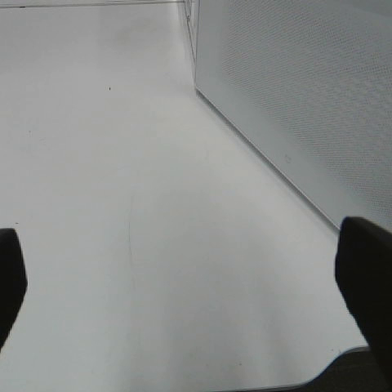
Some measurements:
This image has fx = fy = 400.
Between point (232,34) and point (96,375), the one that comes first in depth is point (96,375).
The z-distance from the camera to point (294,343) is 34 cm.
The depth of point (178,32) is 64 cm.
In this image, the depth of the perforated white panel at pixel (330,107) is roughly 35 cm.
